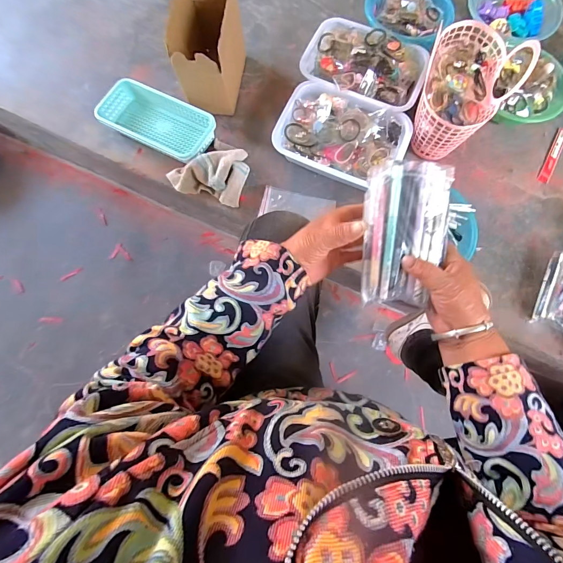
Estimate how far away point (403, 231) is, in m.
0.356
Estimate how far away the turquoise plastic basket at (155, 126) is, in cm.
76.9
